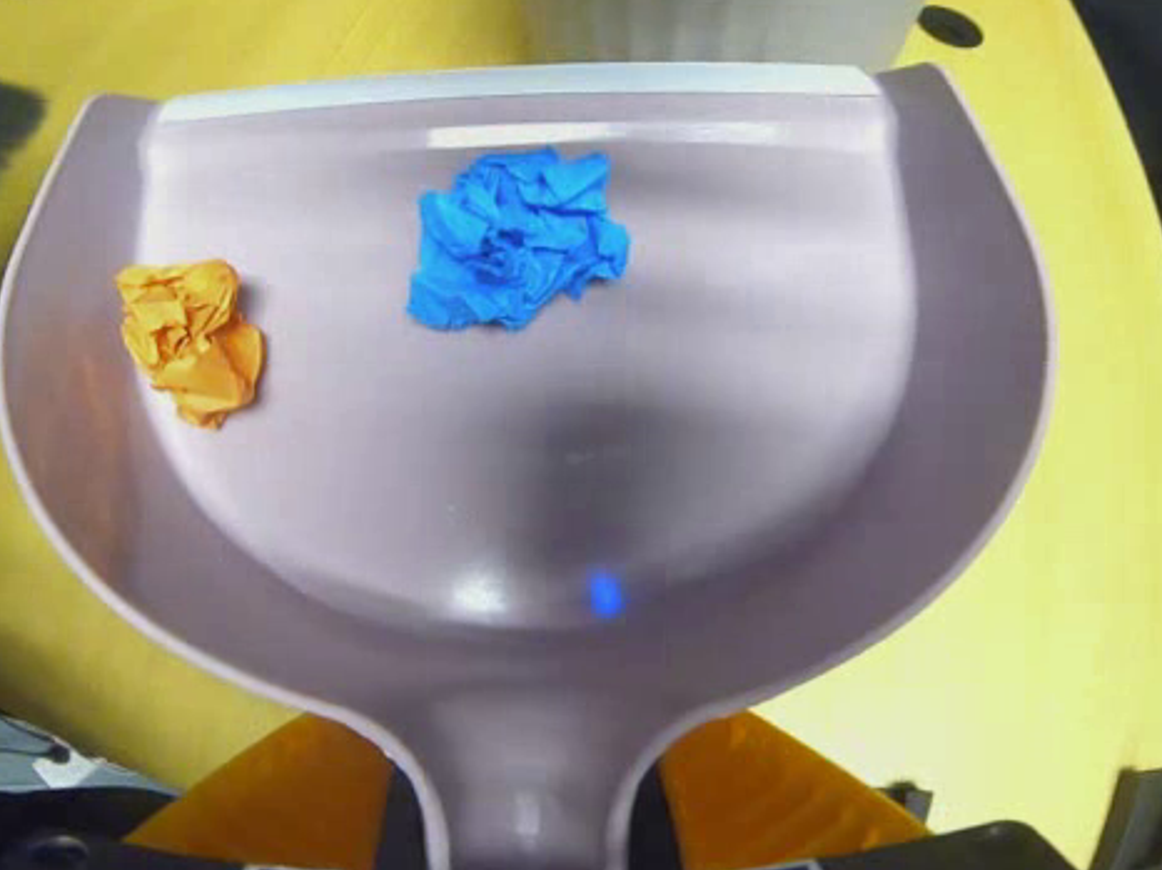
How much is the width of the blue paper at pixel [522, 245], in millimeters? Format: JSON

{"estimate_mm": 41}

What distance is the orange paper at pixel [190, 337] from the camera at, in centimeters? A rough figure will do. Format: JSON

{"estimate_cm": 16}

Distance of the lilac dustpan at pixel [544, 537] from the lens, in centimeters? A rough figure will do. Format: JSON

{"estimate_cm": 14}

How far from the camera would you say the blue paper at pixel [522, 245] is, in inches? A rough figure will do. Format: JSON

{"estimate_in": 6}

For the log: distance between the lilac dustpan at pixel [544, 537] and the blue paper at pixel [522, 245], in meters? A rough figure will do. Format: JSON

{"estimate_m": 0.06}

